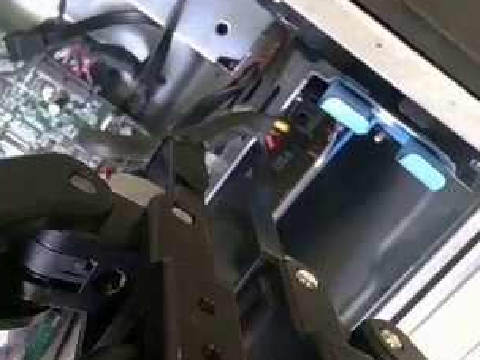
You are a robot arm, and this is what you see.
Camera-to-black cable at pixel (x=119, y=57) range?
32.3 centimetres

